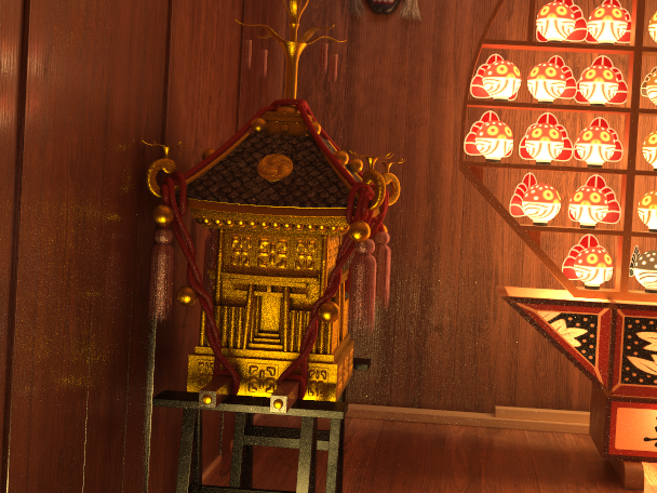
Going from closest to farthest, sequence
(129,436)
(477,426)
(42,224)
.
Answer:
(42,224)
(129,436)
(477,426)

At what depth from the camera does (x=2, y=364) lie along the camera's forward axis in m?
1.74

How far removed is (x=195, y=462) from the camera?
241 centimetres

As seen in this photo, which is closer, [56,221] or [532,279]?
[56,221]

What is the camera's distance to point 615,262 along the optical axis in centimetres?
396

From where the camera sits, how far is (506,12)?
3958 millimetres

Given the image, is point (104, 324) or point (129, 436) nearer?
point (104, 324)

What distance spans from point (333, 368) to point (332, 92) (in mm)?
1914

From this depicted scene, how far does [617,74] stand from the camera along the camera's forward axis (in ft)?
11.2

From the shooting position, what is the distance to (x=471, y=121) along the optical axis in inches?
158

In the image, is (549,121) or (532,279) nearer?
(549,121)

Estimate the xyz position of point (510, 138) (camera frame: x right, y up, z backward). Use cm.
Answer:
(66, 39, -339)

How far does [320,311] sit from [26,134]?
87 cm

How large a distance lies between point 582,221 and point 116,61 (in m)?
1.88

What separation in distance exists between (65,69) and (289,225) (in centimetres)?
72

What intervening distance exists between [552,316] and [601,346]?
0.65 ft

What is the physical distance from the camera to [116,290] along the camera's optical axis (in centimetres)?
227

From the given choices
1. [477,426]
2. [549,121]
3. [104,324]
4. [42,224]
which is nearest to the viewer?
[42,224]

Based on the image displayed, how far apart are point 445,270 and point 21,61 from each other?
2.61 m

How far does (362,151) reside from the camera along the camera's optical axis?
408 centimetres

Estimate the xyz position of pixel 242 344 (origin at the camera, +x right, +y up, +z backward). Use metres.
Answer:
(-0.22, -0.25, -2.48)

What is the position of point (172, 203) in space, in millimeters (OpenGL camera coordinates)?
(-381, 106, -2381)

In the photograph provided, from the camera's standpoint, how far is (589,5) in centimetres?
391
